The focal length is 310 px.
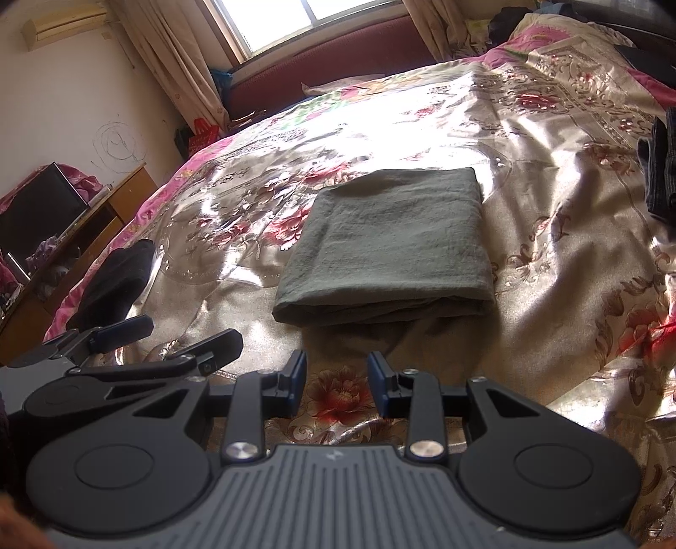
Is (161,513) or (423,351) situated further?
(423,351)

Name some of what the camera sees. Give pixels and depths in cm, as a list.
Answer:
- green pants (389,245): 28.2 cm

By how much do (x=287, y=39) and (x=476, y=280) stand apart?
2.636 m

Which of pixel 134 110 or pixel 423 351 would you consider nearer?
pixel 423 351

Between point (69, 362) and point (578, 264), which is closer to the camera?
point (69, 362)

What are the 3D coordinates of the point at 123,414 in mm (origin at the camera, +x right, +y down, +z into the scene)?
(-51, 32, 59)

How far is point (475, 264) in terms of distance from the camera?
22.6 centimetres

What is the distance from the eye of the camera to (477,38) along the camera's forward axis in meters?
1.423

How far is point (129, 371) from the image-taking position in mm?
119

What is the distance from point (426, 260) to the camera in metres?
0.245

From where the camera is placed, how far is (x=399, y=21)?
1595mm

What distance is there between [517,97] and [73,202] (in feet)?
7.363

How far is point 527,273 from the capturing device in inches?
9.38

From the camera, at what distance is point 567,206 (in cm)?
25.3

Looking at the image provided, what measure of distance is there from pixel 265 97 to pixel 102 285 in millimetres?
2168

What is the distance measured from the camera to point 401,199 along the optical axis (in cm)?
33.2

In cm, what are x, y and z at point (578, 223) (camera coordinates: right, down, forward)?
(24.7, -5.9, 24.1)

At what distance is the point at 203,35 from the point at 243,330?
285.2cm
